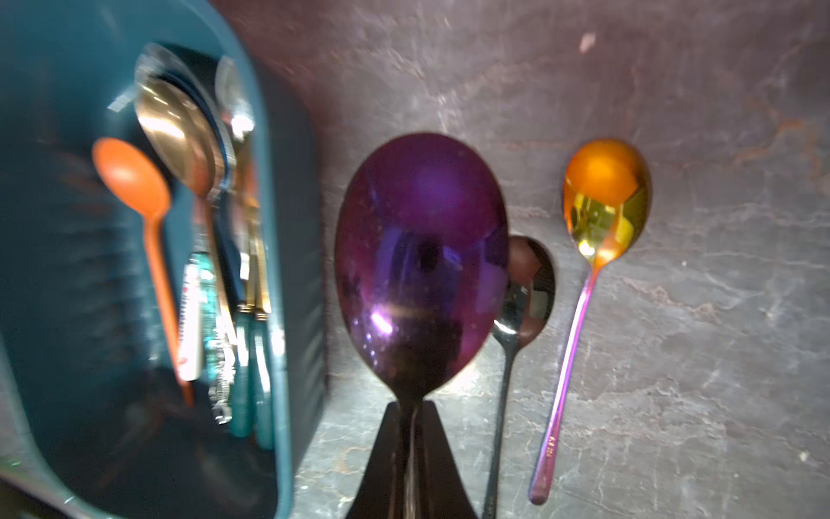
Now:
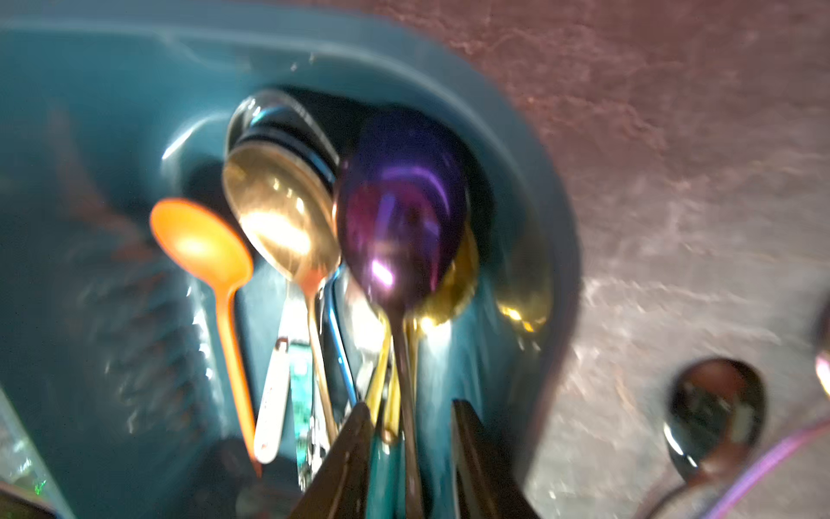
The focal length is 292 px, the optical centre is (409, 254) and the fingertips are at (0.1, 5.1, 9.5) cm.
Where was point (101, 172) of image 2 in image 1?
[63, 115]
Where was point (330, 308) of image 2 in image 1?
[222, 213]
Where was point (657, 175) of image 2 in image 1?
[423, 94]
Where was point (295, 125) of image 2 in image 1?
[177, 71]
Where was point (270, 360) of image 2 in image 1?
[186, 273]
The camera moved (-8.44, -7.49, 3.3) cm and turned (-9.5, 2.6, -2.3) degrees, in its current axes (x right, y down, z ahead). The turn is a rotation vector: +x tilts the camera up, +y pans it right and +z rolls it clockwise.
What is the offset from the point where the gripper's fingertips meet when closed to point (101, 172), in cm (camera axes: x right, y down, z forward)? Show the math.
In image 1: (63, 115)
Lens distortion: small
Corrected for the turn = (63, 115) rotated by (9.5, -2.6, 2.3) degrees = (-5, 21)
Shift in y = 21 - 172 = -151 px
Pixels from centre = 21 - 254 = -233 px
Depth = (focal length * move down - pixels from centre * move ahead) / shift = (292 * (-7.49) - (-233) * 3.3) / (-151) = (-2187.08 - (-768.9)) / (-151) = -1418.18 / (-151) = 9.4 cm
Right of the camera ~ -10.0 cm
Down from the camera ~ -2.4 cm
Offset = (right, down, depth) - fingertips = (-10.0, -2.4, 9.4) - (0.1, 5.1, 9.5) = (-10.1, -7.5, -0.1) cm
Would the fingertips close on that exact spot? no
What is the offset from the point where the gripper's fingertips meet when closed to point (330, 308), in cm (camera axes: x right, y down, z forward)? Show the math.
In image 1: (222, 213)
Lens distortion: small
Corrected for the turn = (222, 213) rotated by (9.5, -2.6, 2.3) degrees = (197, 151)
Shift in y = 151 - 308 = -157 px
Pixels from centre = 151 - 254 = -103 px
Depth = (focal length * move down - pixels from centre * move ahead) / shift = (292 * (-7.49) - (-103) * 3.3) / (-157) = (-2187.08 - (-339.9)) / (-157) = -1847.18 / (-157) = 11.8 cm
Right of the camera = (x - centre x) * depth / focal length = (330 - 409) * 11.8 / 292 = -3.2 cm
Down from the camera = (y - centre y) * depth / focal length = (308 - 254) * 11.8 / 292 = 2.2 cm
Offset = (right, down, depth) - fingertips = (-3.2, 2.2, 11.8) - (0.1, 5.1, 9.5) = (-3.3, -2.9, 2.3) cm
Would the fingertips close on that exact spot? no
